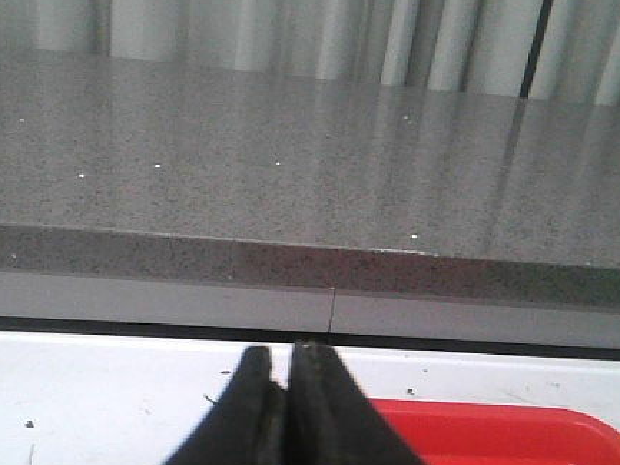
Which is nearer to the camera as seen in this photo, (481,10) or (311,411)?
(311,411)

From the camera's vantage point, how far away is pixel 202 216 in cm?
58.7

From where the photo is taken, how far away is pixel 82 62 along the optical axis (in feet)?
3.52

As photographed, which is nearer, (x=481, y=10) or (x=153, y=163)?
(x=153, y=163)

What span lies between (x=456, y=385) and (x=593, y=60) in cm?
83.7

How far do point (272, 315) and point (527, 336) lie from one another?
228 millimetres

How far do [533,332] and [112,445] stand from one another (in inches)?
14.54

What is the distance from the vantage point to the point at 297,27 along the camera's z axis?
115.1 cm

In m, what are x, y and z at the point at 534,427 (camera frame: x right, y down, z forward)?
(0.155, 0.134, 0.490)

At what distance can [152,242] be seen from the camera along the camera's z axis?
54.9 centimetres

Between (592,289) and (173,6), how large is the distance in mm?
799

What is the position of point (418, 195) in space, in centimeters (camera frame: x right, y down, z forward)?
(10.8, -3.7, 69.9)

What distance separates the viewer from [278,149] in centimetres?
78.8

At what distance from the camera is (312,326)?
1.981 feet

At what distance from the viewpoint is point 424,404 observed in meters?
0.49

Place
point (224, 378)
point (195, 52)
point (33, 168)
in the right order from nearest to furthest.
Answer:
point (224, 378)
point (33, 168)
point (195, 52)

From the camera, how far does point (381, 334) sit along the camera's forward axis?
614 millimetres

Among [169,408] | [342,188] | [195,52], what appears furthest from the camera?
[195,52]

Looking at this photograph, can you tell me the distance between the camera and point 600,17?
3.857 ft

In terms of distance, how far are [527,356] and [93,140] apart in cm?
48.1

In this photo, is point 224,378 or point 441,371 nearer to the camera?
point 224,378

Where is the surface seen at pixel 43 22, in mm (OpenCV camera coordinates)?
(-416, -328, 1095)

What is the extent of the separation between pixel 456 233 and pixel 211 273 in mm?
217
